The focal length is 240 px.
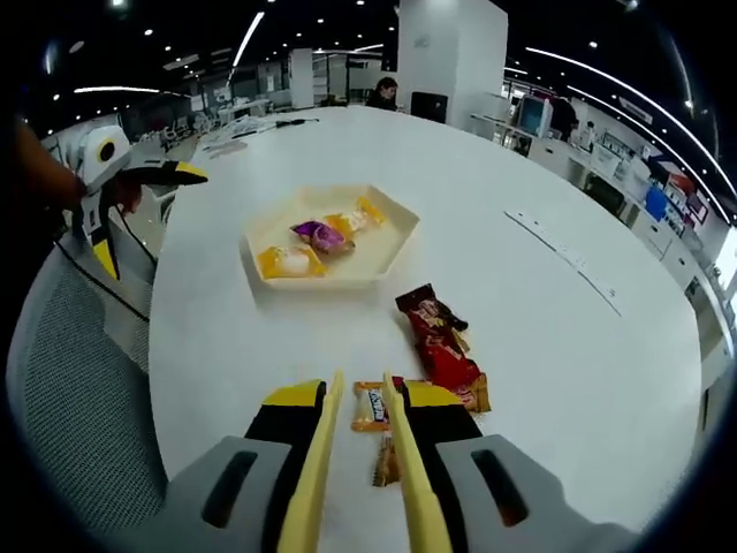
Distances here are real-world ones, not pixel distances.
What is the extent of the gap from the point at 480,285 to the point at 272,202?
350mm

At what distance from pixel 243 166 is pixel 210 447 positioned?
0.630m

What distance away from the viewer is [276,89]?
4.510m

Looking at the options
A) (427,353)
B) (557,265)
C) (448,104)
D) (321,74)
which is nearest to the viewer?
(427,353)

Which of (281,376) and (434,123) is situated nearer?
(281,376)

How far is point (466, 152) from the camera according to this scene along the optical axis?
657 millimetres

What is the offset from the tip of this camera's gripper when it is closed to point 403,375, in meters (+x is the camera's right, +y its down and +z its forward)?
(0.020, 0.025, 0.060)

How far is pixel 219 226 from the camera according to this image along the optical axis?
33.9cm

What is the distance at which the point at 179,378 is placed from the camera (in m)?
0.168

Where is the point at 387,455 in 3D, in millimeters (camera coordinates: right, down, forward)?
(16, 123, 135)

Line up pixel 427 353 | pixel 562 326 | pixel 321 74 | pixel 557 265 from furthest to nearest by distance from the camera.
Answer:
pixel 321 74 > pixel 557 265 > pixel 562 326 > pixel 427 353

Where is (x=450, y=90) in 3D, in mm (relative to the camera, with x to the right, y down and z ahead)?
(962, -2100, 2005)

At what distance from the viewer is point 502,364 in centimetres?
19.0

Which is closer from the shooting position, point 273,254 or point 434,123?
point 273,254

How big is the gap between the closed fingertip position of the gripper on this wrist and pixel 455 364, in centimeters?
7.1

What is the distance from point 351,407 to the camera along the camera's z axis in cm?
16.9

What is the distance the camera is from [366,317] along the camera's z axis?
9.01 inches

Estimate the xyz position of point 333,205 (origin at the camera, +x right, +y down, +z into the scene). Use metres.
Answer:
(-0.048, -0.109, 0.357)

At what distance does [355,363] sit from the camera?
19.5 cm

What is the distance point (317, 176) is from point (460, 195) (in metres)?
0.284

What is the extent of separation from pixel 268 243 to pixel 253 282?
6.3 cm

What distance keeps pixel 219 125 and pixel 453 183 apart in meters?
5.997

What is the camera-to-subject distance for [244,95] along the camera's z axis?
167.73 inches

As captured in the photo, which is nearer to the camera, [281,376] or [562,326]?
[281,376]

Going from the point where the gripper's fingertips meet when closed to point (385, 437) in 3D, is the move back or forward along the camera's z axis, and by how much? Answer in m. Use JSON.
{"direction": "forward", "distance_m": 0.023}

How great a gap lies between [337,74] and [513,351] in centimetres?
696.8

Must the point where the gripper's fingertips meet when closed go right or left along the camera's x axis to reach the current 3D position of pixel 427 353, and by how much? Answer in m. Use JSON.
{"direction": "right", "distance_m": 0.038}
